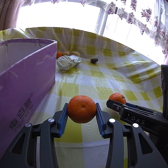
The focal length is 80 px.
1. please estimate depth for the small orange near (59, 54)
About 37.2 cm.
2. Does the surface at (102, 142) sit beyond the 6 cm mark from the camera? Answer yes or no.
yes
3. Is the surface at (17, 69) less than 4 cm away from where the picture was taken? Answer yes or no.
no
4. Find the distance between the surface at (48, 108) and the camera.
Looks like 15.5 cm.
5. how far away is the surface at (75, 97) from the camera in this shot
The depth is 11.0 cm.
